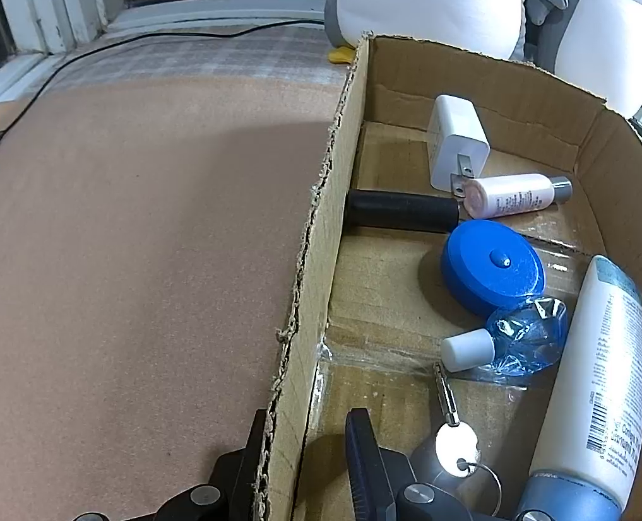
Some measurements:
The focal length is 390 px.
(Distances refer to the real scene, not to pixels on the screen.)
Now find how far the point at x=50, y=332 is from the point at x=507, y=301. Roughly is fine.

roughly 199 millimetres

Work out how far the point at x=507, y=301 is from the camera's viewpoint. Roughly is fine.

roughly 144 millimetres

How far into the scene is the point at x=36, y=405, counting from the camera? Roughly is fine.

roughly 123 millimetres

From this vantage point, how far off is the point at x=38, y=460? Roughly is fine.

roughly 109 millimetres

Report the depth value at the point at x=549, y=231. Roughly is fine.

roughly 187 millimetres

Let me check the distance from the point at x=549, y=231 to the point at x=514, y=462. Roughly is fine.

roughly 127 millimetres

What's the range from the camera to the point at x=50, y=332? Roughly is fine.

roughly 143 millimetres

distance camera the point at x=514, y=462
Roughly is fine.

roughly 116 millimetres

